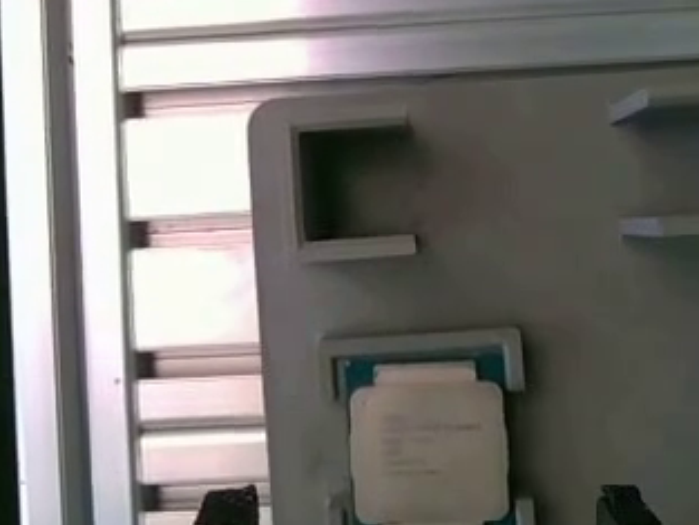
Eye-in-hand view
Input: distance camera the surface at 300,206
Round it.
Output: 9in
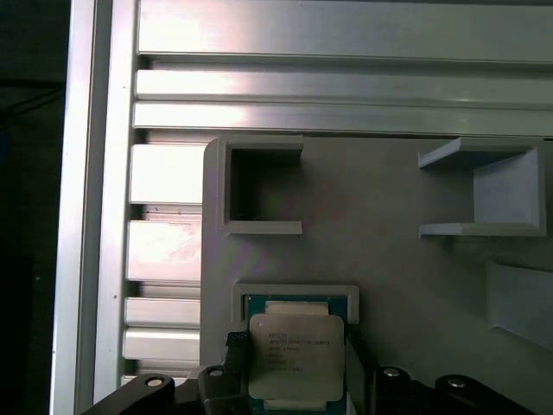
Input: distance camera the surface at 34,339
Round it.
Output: 39in
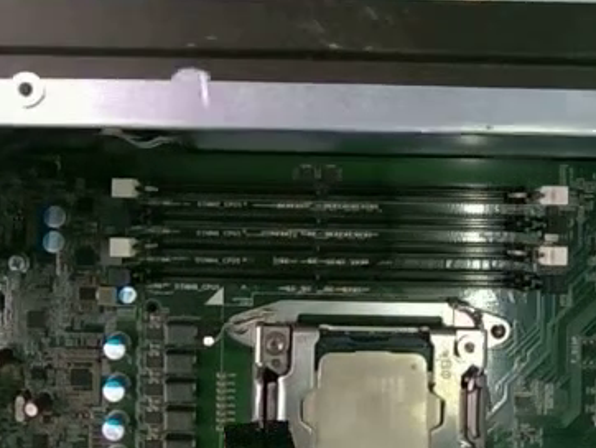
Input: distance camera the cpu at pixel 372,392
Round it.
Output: 9in
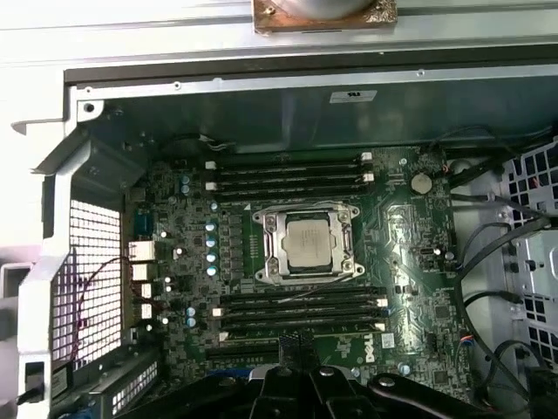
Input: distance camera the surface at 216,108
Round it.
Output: 9in
